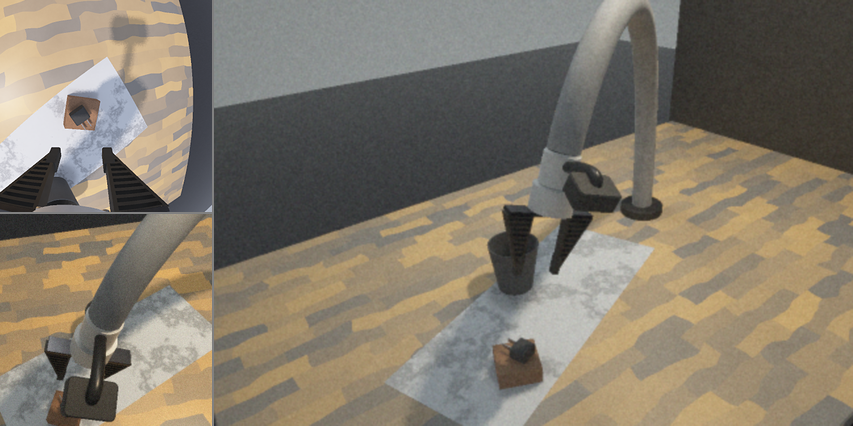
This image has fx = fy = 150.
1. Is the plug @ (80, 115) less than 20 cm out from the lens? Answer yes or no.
no
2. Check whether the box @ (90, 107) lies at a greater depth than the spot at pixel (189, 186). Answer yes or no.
no
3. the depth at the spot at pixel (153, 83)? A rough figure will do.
Roughly 36 cm from the viewpoint.
